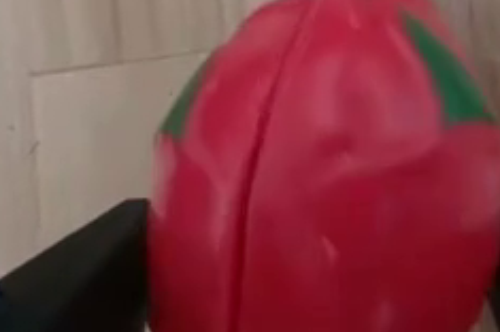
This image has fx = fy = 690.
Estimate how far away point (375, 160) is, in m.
0.081
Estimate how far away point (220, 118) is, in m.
0.085
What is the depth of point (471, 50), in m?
0.114
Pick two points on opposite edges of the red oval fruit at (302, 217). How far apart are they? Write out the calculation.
Actual span: about 5.0 cm
Endpoints: (150, 297), (493, 117)
Apparent span = sqrt((493 - 150)^2 + (297 - 117)^2) = 387 px
